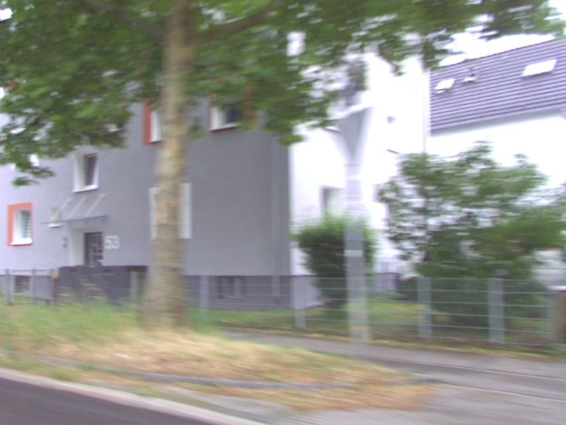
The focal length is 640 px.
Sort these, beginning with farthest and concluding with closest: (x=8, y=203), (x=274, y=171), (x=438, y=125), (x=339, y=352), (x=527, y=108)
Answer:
(x=438, y=125), (x=527, y=108), (x=8, y=203), (x=274, y=171), (x=339, y=352)

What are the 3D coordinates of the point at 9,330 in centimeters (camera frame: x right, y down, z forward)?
(-354, 148, 785)

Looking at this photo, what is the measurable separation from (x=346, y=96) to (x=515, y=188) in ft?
15.7

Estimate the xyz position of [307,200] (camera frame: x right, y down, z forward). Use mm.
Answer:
(591, -282, 17040)

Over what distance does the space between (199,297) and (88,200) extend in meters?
5.51

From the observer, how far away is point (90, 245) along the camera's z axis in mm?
21165

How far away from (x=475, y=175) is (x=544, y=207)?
1.59 m

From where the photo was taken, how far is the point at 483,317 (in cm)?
1174

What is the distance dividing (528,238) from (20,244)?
58.5 ft

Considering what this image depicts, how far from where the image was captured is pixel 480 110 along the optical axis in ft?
95.9

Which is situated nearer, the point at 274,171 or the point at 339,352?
the point at 339,352

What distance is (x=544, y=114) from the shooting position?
2731 centimetres

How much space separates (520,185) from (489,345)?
261 centimetres

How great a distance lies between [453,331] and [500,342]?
42.1 inches

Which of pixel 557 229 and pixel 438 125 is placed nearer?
pixel 557 229

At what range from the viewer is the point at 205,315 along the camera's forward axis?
9240 millimetres

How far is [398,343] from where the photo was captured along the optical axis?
1181cm

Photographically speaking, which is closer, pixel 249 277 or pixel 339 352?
pixel 339 352

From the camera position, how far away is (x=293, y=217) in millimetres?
16437

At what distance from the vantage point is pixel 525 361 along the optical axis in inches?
403

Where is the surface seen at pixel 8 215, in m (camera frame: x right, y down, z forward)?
(-10.31, 0.07, 22.90)

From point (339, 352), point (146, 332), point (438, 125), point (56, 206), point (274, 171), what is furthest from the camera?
point (438, 125)

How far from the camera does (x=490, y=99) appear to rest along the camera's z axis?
2974 cm
